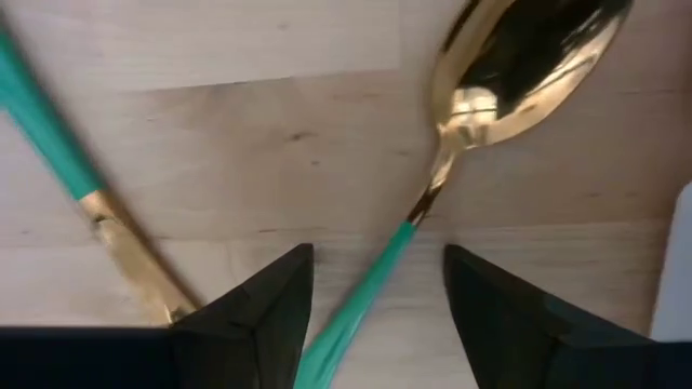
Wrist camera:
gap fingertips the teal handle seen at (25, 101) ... 0.108 m
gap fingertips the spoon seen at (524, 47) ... 0.068 m
